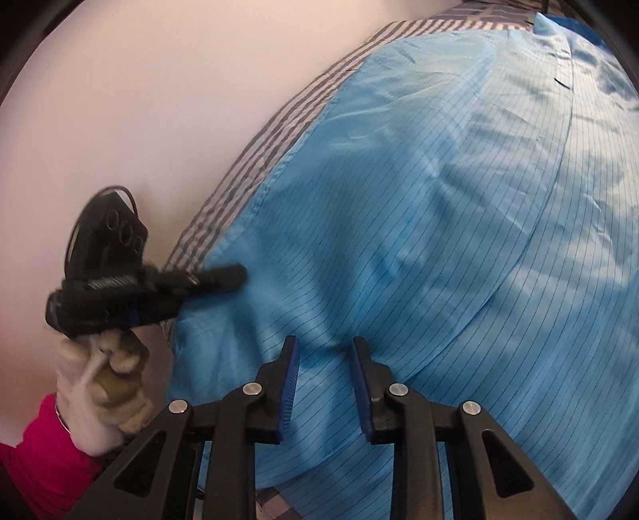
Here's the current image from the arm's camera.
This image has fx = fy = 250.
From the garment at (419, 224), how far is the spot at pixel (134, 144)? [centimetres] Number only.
34.6
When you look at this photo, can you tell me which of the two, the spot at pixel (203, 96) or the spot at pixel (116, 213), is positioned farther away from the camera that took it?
spot at pixel (203, 96)
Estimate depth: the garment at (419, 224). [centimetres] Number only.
12.7
